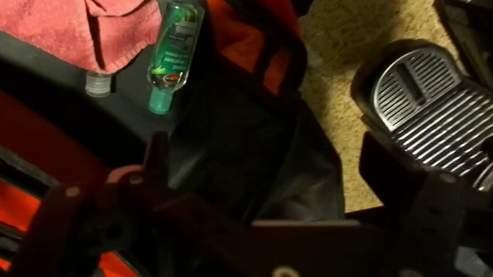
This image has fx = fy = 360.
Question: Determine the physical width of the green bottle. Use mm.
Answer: 37 mm.

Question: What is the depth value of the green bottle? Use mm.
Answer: 335 mm.

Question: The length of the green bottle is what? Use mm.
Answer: 115 mm.

